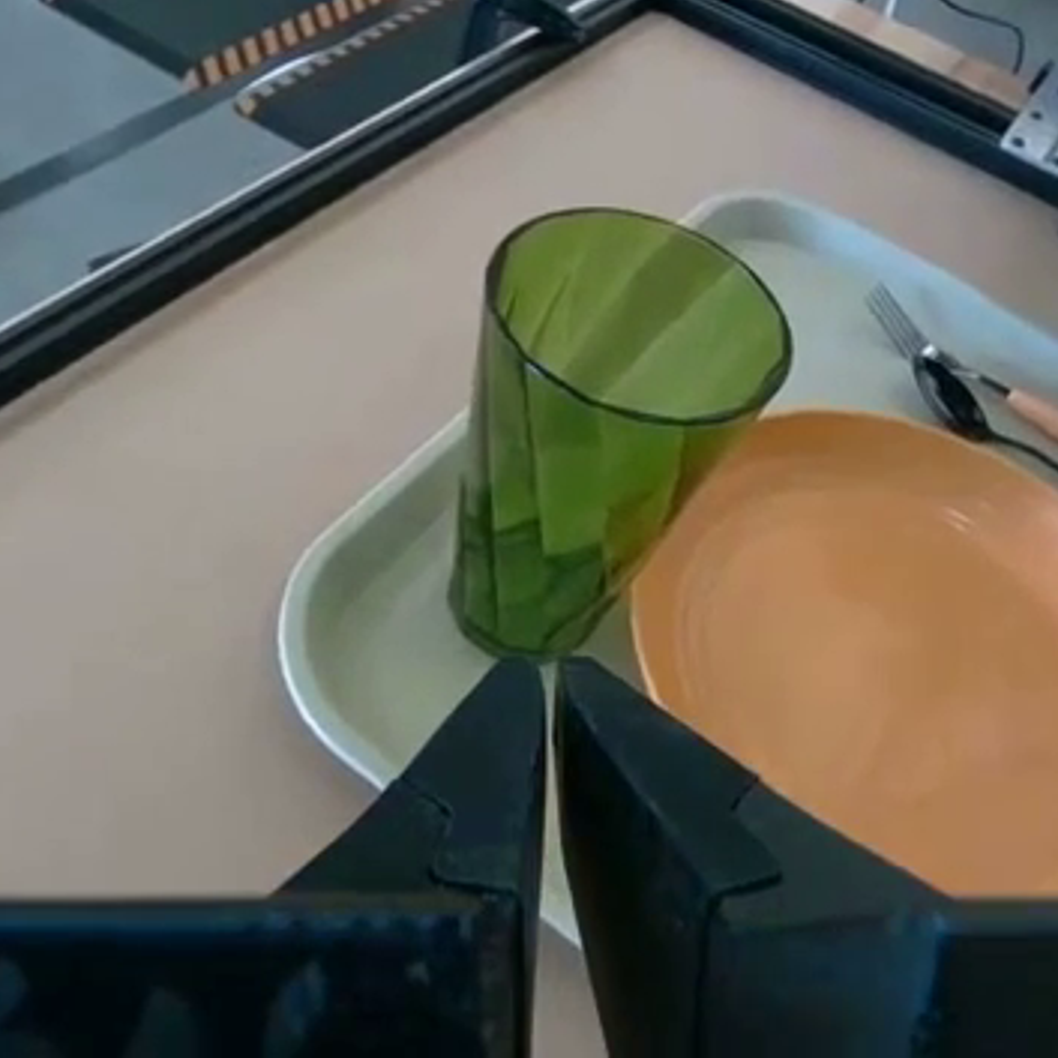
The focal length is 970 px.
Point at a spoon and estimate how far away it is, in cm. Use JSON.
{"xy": [948, 397], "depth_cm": 57.6}
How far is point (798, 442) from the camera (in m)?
0.484
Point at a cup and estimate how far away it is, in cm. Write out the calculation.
Location: (636, 337)
Opposite edges: (600, 619), (651, 217)
Size in pixels = √((651 − 600)² + (619 − 217)²) = 405 px
Real size ≈ 14.6 cm
Distance = focal length × real size / size in pixels = 970 × 14.6 / 405 = 35.0 cm
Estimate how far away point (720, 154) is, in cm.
71.5
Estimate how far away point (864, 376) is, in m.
0.592
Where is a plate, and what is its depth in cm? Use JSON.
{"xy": [909, 636], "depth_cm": 43.7}
